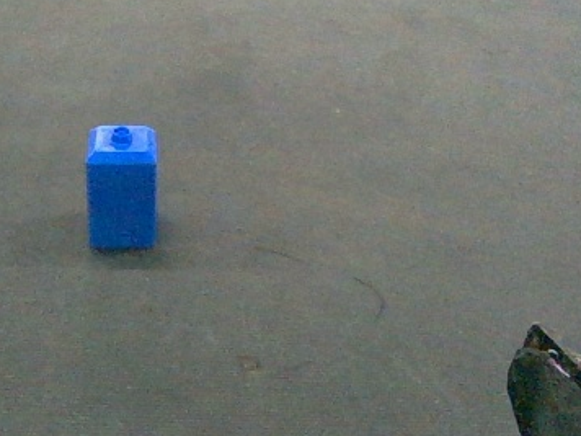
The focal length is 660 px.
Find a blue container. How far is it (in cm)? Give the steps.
Location: (123, 151)
Edges: (121, 126), (121, 249)
Span in the image = 249 - 126 = 123 px
Actual span ~ 8.2 cm
Depth = focal length * actual span / span in the image = 660 * 8.2 / 123 = 44.0 cm
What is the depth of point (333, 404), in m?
0.344
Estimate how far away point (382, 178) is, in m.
0.540
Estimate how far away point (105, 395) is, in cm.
34.2
